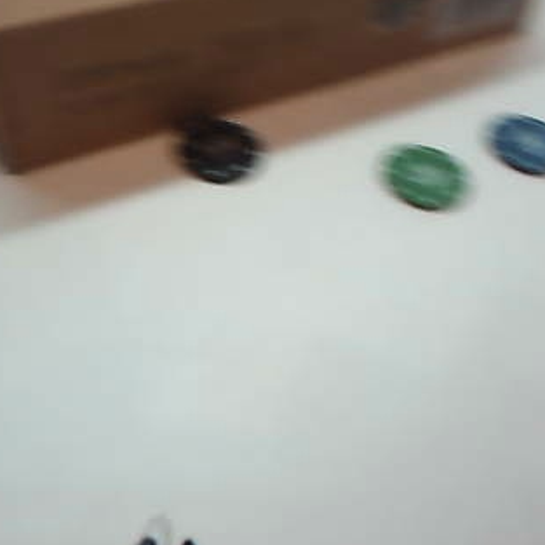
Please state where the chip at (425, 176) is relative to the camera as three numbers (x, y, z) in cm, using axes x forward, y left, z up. (34.9, -8.2, 3.5)
